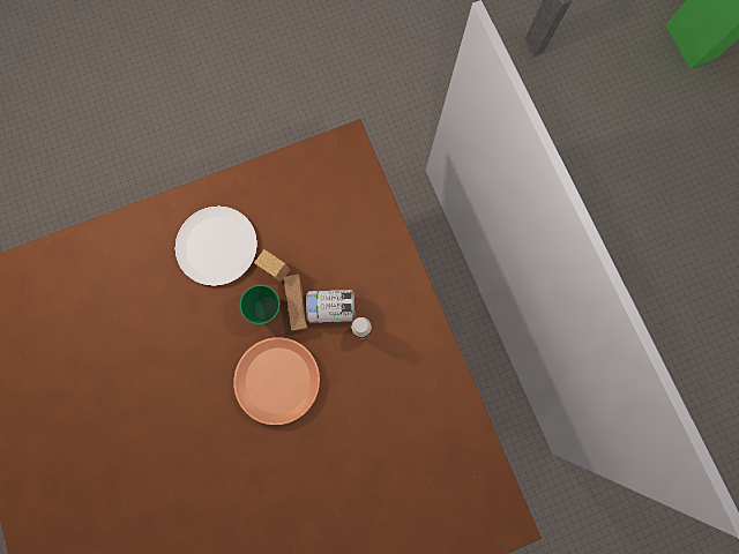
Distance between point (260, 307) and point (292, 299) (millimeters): 91
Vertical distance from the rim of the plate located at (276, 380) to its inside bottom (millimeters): 16
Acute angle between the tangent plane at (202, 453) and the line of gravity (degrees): 90
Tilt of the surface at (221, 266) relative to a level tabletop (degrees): 0
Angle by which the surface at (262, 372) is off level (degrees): 0
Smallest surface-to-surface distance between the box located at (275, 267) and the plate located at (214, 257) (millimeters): 23
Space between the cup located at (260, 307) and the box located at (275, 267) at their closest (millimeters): 26
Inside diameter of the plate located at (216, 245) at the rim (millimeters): 198
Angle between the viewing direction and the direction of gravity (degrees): 11
